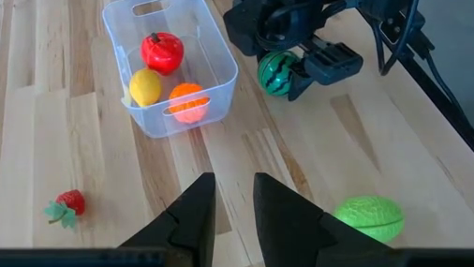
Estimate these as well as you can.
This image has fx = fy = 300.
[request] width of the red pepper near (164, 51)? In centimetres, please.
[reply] 6.2 cm
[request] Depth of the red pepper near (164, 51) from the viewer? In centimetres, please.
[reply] 40.7 cm
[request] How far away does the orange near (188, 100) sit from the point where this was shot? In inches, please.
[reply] 13.5 in
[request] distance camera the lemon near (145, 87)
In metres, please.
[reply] 0.387 m
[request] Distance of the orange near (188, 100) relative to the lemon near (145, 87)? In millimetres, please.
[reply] 77 mm
